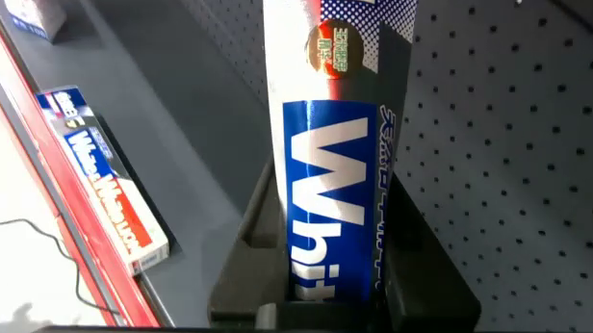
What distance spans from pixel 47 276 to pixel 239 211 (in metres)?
1.002

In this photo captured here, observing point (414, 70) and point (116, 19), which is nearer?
point (414, 70)

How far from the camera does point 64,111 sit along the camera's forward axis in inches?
14.60

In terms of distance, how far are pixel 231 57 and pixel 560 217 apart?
1.791 feet

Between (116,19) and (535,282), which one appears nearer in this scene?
(535,282)

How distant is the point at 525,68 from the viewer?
0.307 meters

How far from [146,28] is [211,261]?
1.472ft

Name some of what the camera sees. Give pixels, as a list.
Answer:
- box (334, 117)

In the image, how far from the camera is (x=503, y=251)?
36.7cm

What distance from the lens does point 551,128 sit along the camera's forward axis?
0.304 meters

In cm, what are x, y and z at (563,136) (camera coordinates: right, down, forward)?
(25.6, -2.9, 29.9)

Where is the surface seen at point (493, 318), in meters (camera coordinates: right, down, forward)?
(0.254, 0.196, 0.404)

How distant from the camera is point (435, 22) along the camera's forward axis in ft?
1.162

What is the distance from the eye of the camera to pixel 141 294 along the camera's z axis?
1.126ft

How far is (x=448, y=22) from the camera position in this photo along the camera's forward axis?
0.346m

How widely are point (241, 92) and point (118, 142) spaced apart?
224mm

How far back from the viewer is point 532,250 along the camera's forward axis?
346mm
